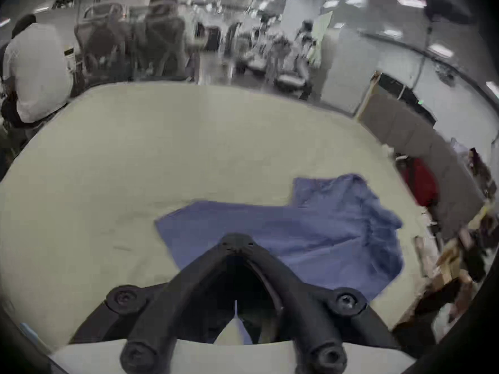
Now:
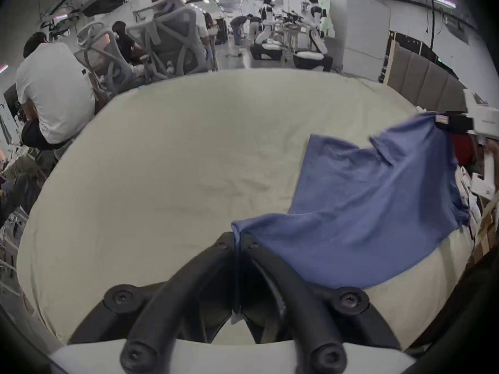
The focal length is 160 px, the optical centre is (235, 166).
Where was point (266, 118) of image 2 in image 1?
[219, 142]
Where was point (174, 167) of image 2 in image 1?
[124, 178]
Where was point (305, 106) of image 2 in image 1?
[262, 135]
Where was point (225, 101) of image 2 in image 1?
[187, 118]
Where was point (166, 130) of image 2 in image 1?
[126, 138]
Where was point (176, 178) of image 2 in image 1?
[123, 189]
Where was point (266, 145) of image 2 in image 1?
[209, 170]
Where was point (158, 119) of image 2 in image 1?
[122, 125]
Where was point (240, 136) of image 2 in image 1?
[189, 157]
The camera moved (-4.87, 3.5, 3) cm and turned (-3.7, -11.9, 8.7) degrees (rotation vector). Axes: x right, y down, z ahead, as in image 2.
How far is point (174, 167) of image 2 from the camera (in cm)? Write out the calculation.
Same point in image 1: (124, 178)
Lens distortion: too large to triangulate
Depth by eye ≈ 31.8 cm
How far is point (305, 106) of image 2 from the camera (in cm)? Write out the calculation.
Same point in image 1: (262, 135)
Lens distortion: too large to triangulate
Depth by eye ≈ 45.5 cm
